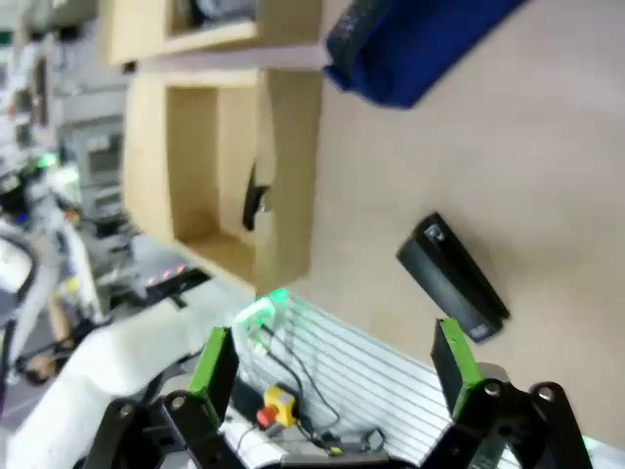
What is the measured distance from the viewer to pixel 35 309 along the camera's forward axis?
0.570 meters

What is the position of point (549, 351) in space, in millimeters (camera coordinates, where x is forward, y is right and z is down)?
(265, 218, 101)

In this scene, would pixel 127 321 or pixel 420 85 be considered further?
pixel 127 321

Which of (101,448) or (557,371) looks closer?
(101,448)

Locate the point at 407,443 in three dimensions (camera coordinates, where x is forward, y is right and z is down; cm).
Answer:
(61.3, 18.9, 40.2)

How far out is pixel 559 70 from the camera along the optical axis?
0.200 m

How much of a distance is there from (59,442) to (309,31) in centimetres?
68.2

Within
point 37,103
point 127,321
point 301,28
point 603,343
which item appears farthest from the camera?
point 37,103

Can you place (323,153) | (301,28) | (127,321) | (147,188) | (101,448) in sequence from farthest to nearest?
(127,321) > (147,188) > (323,153) > (301,28) > (101,448)

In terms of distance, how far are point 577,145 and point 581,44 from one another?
0.080m

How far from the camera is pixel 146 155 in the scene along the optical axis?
1.543ft

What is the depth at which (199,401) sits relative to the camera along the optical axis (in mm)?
98

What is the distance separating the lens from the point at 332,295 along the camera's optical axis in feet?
1.397

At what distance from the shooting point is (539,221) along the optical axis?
248mm

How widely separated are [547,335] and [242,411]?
817mm

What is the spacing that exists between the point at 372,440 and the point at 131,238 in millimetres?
2184

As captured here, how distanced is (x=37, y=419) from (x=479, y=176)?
0.710m

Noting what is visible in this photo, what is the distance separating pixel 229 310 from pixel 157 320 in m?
0.150

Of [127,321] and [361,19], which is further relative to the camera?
[127,321]

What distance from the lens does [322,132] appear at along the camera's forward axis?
36.5cm

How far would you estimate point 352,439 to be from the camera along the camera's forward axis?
68.5 cm

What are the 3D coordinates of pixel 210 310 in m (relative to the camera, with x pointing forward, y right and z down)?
(0.662, -0.199, 0.134)

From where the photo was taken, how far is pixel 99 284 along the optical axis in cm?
207.2
